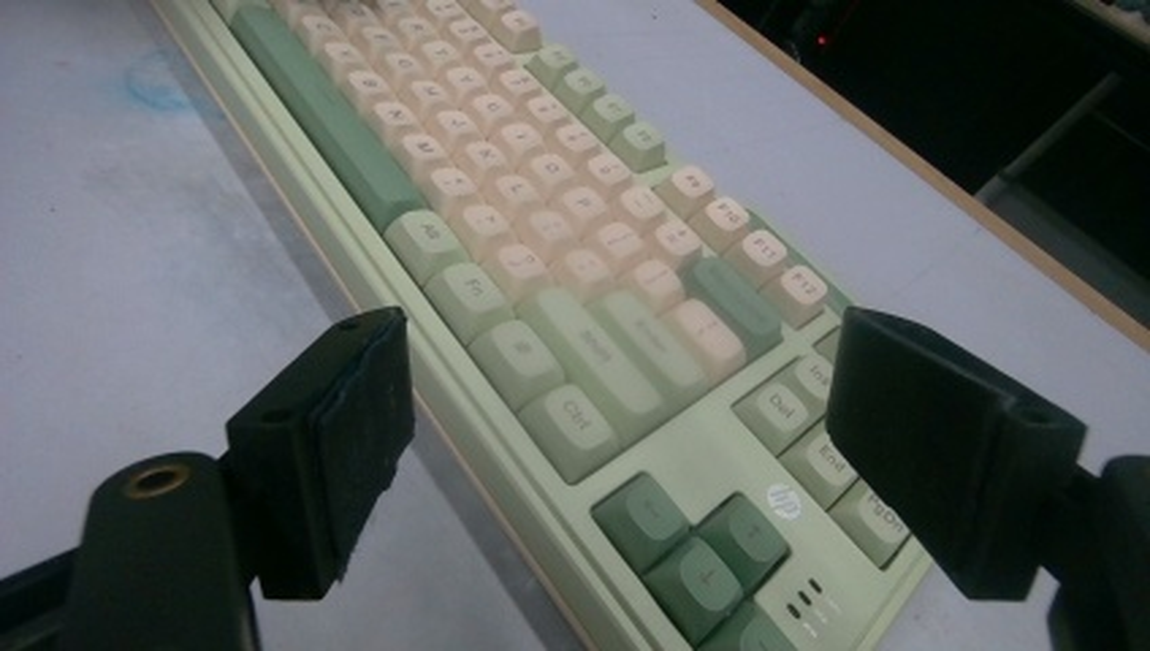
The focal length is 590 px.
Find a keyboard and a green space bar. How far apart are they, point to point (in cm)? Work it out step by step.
Keyboard: pixel (625, 313), depth ≈ 17.6 cm
Green space bar: pixel (372, 177), depth ≈ 18.1 cm
Gap in the image plane ≈ 8.8 cm
Depth gap = 18.1 - 17.6 = 0.5 cm
Distance = √(gap in the image plane² + depth gap²) = √(8.8² + 0.5²) = 8.8 cm
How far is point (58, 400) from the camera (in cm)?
13.8
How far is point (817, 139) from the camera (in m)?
0.38
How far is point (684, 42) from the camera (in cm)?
42.0
